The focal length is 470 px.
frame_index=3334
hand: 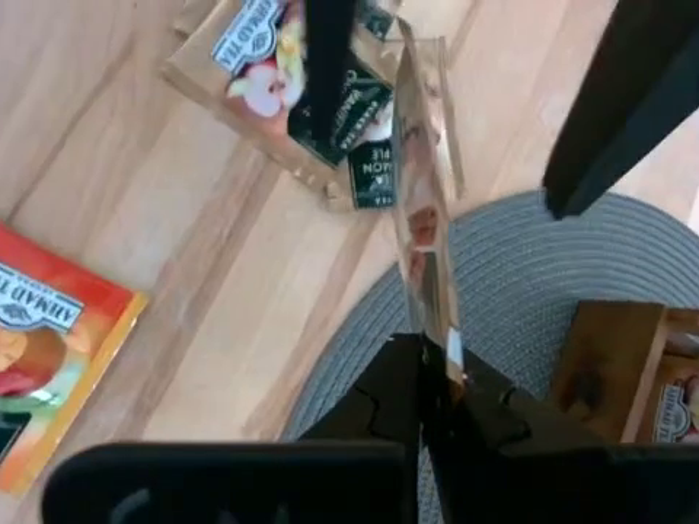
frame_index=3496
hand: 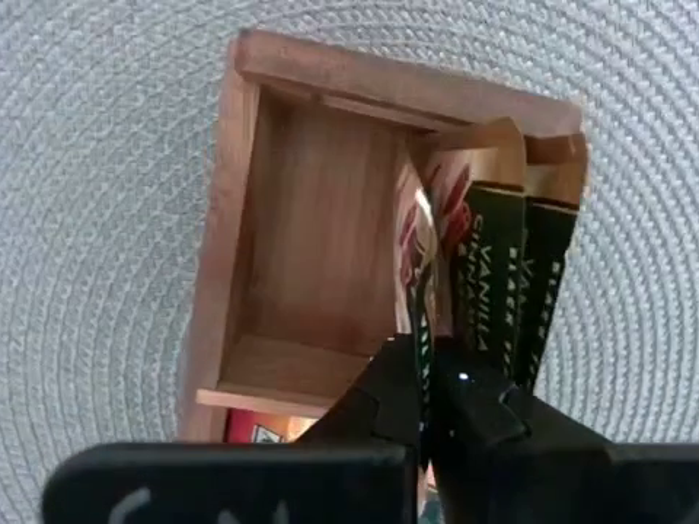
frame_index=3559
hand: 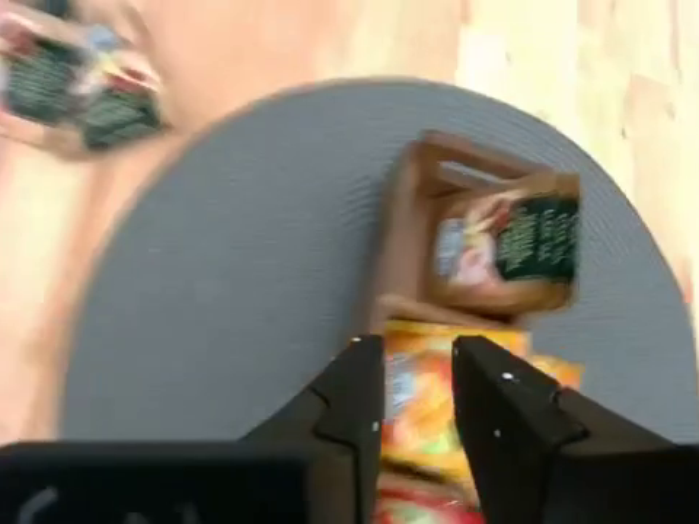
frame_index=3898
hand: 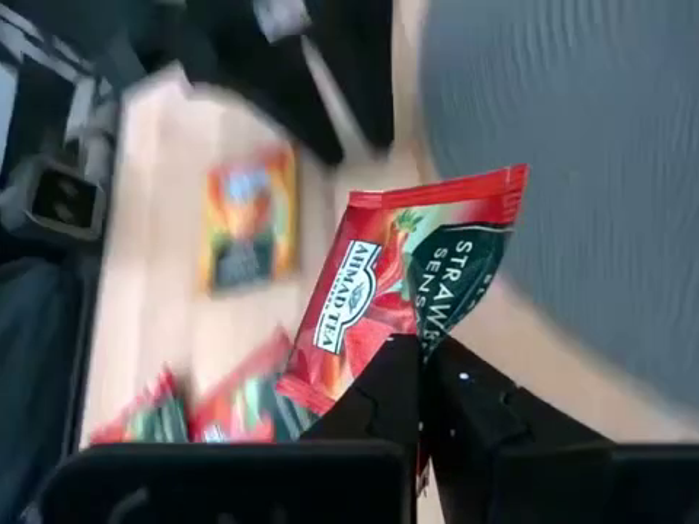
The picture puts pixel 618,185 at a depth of 16.0 cm.
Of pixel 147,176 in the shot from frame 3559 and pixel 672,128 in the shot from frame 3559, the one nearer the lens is pixel 147,176 in the shot from frame 3559.
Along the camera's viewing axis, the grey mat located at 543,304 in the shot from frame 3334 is 24.4 cm out.
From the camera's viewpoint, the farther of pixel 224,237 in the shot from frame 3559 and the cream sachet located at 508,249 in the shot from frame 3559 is pixel 224,237 in the shot from frame 3559.
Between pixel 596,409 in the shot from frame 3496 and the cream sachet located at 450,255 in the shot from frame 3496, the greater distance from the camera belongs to pixel 596,409 in the shot from frame 3496.
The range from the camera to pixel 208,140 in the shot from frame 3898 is 30.4 cm.
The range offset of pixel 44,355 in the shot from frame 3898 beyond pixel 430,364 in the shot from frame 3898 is 22.6 cm.
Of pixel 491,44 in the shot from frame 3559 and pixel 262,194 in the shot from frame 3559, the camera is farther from pixel 491,44 in the shot from frame 3559.
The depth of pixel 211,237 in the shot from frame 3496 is 11.7 cm.
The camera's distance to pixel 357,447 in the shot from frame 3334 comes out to 3.6 cm.
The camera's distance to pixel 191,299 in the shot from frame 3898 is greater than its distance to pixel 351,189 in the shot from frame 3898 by 3.7 cm.
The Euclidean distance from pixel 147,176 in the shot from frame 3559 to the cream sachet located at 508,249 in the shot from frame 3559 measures 18.9 cm.
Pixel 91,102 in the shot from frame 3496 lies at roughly 14.5 cm from the camera.
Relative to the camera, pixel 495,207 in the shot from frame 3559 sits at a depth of 22.7 cm.
